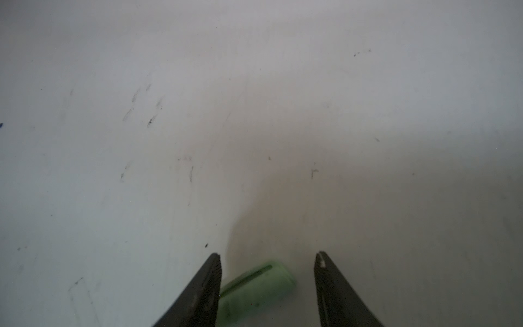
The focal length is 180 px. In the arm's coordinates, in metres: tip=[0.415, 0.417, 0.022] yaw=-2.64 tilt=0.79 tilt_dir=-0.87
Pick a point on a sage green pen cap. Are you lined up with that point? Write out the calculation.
Sage green pen cap: pixel (254, 291)
Going straight down, the gripper lands at: (268, 262)
Error right in the image ≈ -0.007 m
Error up in the image ≈ -0.013 m
Image right, in the arm's axes = (cos(yaw), sin(yaw)) = (cos(-2.64), sin(-2.64)) = (-0.877, -0.481)
Image up, in the arm's axes = (-sin(yaw), cos(yaw)) = (0.481, -0.877)
Move = error right × image right + error up × image up = -0.007 × (-0.877, -0.481) + (-0.013) × (0.481, -0.877) = (0.000, 0.015) m
Target = tip + move = (0.415, 0.417) + (0.000, 0.015) = (0.415, 0.432) m
Length of the move = √(0.000² + 0.015²) = 0.015 m
Lined up (within 0.02 m)? 0.015 < 0.02, so yes
